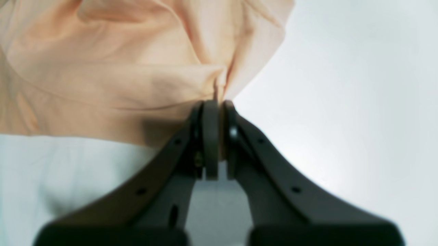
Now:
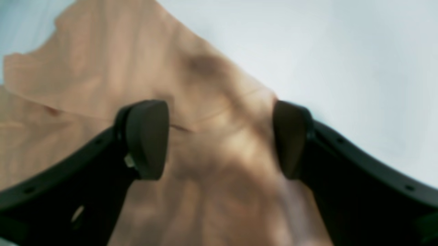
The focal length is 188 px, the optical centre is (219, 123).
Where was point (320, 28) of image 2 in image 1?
out of view
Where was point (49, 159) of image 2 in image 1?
out of view
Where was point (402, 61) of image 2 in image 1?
out of view
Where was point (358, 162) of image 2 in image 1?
on the gripper
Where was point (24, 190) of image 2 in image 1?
on the gripper
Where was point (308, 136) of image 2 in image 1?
on the gripper
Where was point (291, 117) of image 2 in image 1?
on the gripper
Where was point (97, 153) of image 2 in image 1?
on the gripper
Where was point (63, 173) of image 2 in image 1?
on the gripper
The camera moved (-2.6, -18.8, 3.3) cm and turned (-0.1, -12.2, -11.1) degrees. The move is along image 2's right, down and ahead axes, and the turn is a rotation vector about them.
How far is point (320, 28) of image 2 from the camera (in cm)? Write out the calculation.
Match in image 1: out of view, so can't triangulate
Estimated depth ≈ 12.1 cm
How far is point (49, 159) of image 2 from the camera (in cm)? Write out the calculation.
Match in image 1: out of view, so can't triangulate
Estimated depth ≈ 13.3 cm
